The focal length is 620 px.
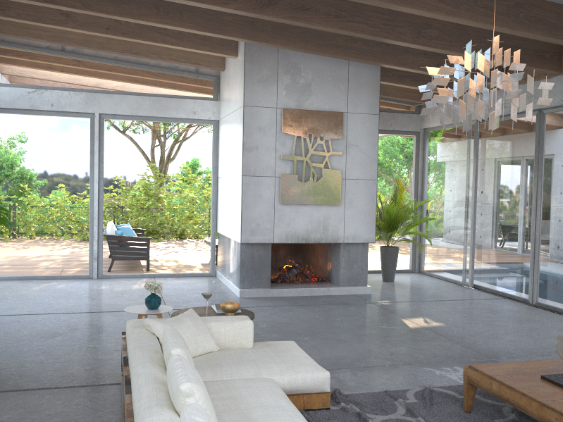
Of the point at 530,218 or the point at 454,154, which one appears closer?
the point at 530,218

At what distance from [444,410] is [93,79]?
26.3ft

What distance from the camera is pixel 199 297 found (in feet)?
28.8

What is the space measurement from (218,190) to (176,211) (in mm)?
796

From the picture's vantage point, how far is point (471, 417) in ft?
14.0

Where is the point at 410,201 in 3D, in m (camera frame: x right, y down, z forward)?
(2.30, -0.16, 11.07)

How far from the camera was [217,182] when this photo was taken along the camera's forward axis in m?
10.8

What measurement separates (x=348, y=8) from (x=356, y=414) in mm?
4714

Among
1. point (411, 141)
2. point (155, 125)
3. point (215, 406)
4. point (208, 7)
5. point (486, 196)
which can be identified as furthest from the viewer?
point (411, 141)

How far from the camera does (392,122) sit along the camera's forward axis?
1154 cm

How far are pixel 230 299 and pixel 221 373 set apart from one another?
4405mm

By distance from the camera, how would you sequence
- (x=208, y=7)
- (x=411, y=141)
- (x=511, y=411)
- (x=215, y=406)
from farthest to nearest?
(x=411, y=141) → (x=208, y=7) → (x=511, y=411) → (x=215, y=406)

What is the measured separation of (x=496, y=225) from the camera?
9549 mm

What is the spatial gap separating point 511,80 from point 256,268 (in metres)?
6.05

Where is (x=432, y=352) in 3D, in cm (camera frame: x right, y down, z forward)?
(147, 138, 600)

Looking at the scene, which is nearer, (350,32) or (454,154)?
(350,32)

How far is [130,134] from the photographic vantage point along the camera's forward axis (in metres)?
10.4

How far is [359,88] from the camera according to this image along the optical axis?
30.0 feet

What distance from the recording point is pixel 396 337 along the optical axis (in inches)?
260

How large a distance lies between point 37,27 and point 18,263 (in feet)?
11.9

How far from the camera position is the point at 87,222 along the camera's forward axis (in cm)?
1031

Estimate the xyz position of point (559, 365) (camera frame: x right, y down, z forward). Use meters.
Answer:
(1.98, 1.10, 4.36)

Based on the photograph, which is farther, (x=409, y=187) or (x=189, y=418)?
(x=409, y=187)
